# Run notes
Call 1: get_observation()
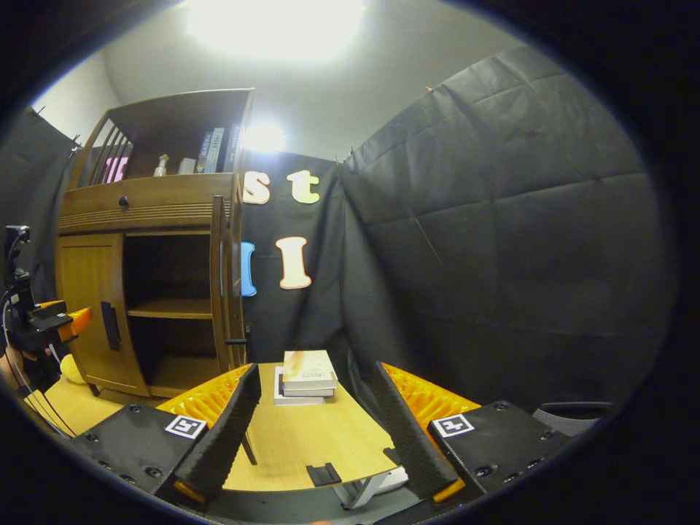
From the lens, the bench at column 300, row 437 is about 45.0 cm away.
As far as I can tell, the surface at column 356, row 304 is 115.9 cm from the camera.
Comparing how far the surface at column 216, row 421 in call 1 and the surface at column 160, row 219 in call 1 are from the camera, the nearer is the surface at column 216, row 421 in call 1.
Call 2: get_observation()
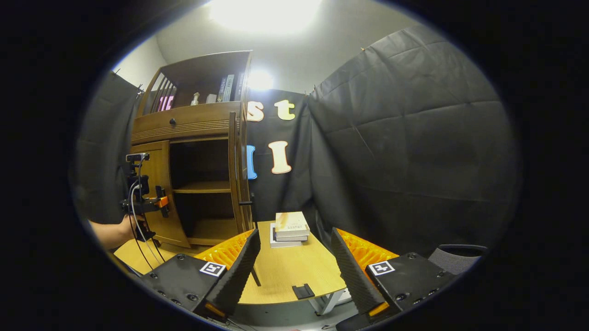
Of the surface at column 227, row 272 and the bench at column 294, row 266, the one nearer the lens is the surface at column 227, row 272.
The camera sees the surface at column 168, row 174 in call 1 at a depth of 63.4 cm.
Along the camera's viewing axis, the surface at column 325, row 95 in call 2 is 107.9 cm out.
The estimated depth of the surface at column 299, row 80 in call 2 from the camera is 142.7 cm.
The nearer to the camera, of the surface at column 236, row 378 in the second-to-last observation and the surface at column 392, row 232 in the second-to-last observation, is the surface at column 236, row 378 in the second-to-last observation.
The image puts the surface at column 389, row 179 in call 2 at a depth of 54.8 cm.
